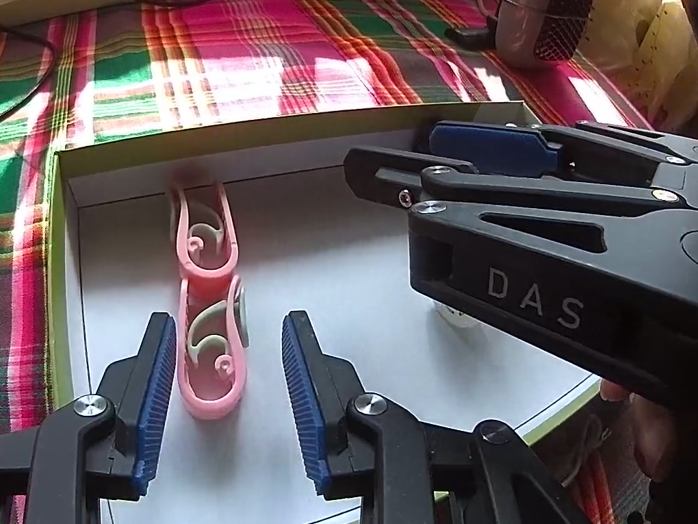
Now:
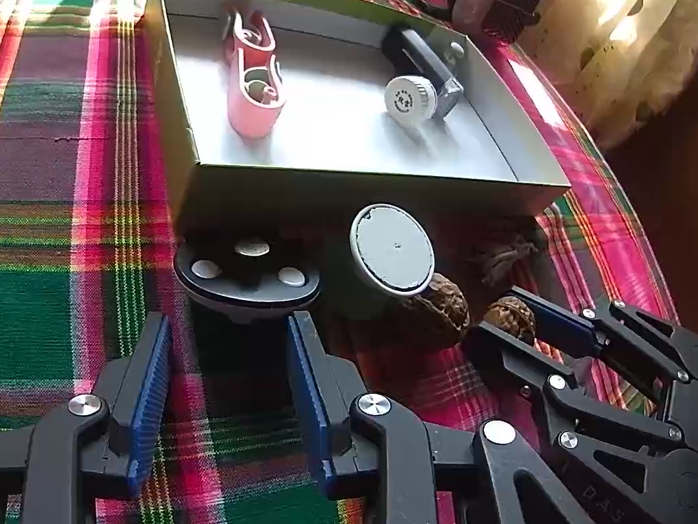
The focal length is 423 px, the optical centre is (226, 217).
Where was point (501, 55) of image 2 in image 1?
[561, 76]
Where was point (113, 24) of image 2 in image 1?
[37, 242]
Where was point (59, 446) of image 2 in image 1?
on the gripper
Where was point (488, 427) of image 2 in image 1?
on the gripper
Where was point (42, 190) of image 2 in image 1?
out of view
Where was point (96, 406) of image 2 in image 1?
on the gripper
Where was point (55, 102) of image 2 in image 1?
out of view
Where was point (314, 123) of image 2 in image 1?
hidden
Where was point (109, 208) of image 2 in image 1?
out of view
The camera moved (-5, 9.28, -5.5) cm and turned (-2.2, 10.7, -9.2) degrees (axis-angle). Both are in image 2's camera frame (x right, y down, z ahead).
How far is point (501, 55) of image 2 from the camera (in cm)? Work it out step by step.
Same point in image 1: (561, 76)
Lens distortion: too large to triangulate
Depth by eye: about 39.8 cm
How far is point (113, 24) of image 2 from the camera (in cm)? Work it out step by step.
Same point in image 1: (37, 242)
Lens distortion: too large to triangulate
Depth by eye: about 20.7 cm
